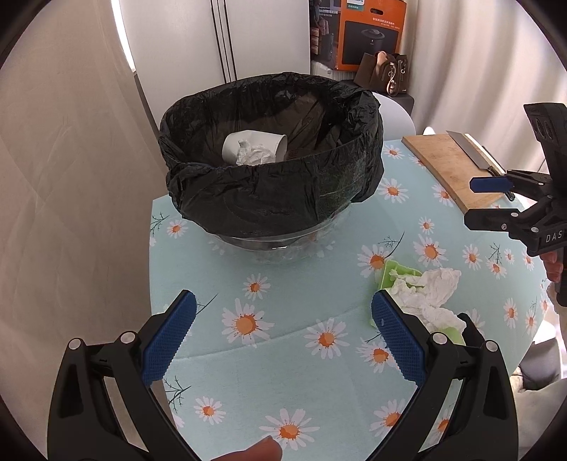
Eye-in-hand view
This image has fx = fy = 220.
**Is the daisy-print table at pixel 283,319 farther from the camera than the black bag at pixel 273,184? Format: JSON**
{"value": true}

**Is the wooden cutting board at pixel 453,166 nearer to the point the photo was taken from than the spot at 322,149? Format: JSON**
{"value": false}

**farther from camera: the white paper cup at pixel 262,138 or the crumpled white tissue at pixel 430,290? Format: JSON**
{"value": "white paper cup"}

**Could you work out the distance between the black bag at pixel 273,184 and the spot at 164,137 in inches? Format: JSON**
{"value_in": 5.4}

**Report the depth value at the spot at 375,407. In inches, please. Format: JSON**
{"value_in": 7.3}

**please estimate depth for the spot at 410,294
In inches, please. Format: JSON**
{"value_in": 8.6}

